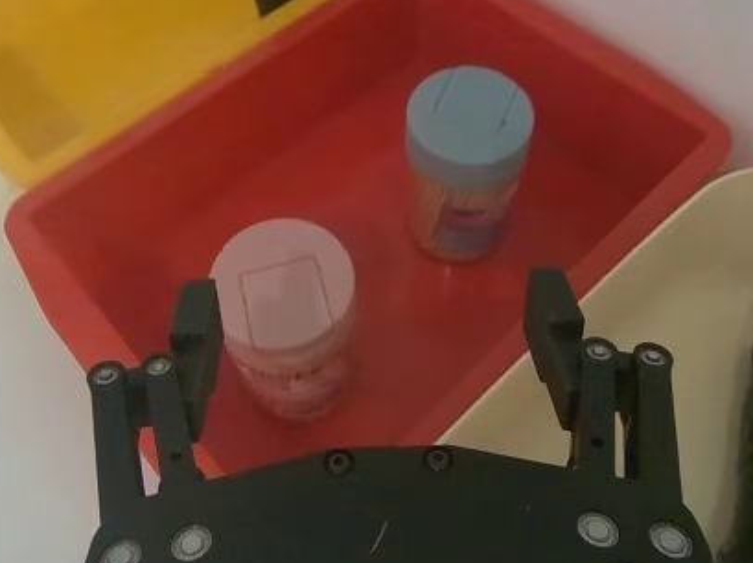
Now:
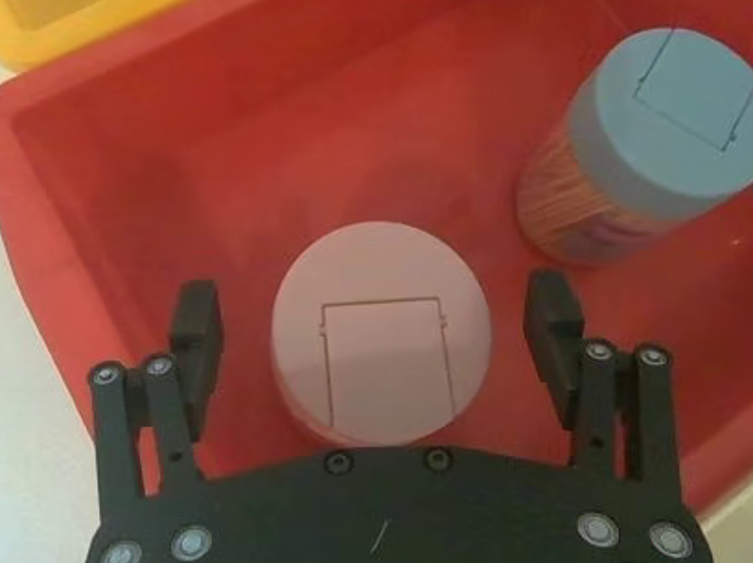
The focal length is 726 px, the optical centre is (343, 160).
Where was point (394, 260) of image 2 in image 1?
[286, 239]
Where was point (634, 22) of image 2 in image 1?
hidden
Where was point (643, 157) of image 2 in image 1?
[446, 147]
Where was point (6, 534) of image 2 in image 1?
[61, 544]
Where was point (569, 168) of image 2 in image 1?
[417, 176]
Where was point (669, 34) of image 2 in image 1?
[453, 71]
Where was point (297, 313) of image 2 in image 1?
[226, 283]
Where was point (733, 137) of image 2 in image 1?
[504, 122]
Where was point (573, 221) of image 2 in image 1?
[437, 217]
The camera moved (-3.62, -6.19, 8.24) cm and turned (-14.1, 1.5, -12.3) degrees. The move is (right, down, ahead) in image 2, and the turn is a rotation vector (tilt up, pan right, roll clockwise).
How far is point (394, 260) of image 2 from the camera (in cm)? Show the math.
In image 1: (286, 239)
Lens distortion: small
Corrected for the turn = (286, 239) rotated by (14.1, -1.5, 12.3) degrees = (270, 45)
Shift in y = 45 - 260 = -215 px
Pixels from centre = 45 - 160 = -115 px
Depth = (focal length * move down - pixels from centre * move ahead) / shift = (726 * (-6.19) - (-115) * 8.24) / (-215) = (-4493.94 - (-947.6)) / (-215) = -3546.34 / (-215) = 16.5 cm
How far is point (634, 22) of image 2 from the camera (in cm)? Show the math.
In image 1: hidden, so can't triangulate
Depth by eye: about 27.9 cm
